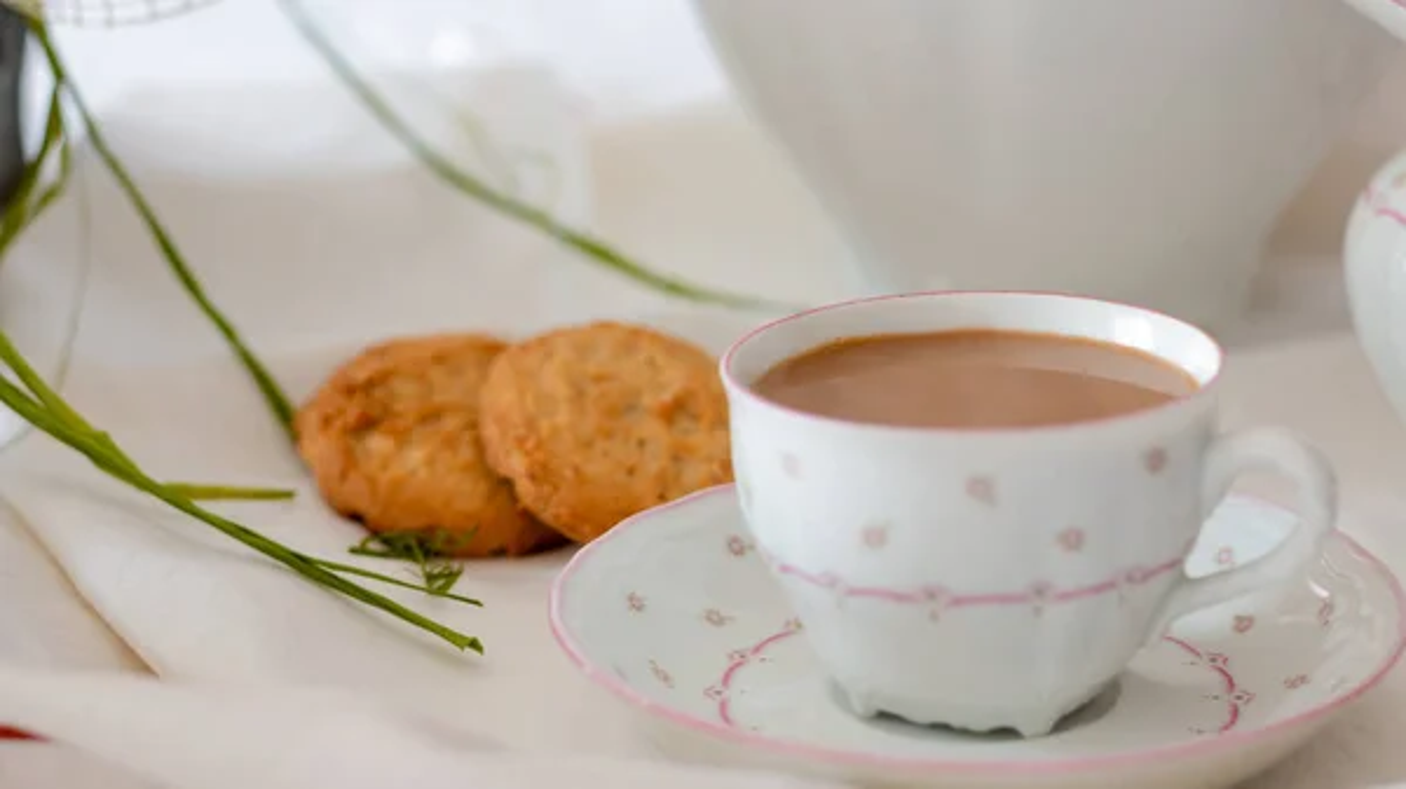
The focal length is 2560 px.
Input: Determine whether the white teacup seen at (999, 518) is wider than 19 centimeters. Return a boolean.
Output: false
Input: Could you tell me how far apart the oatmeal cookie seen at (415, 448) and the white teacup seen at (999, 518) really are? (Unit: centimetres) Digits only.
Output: 17.2
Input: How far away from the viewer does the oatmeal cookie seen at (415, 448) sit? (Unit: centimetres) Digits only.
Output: 54.0
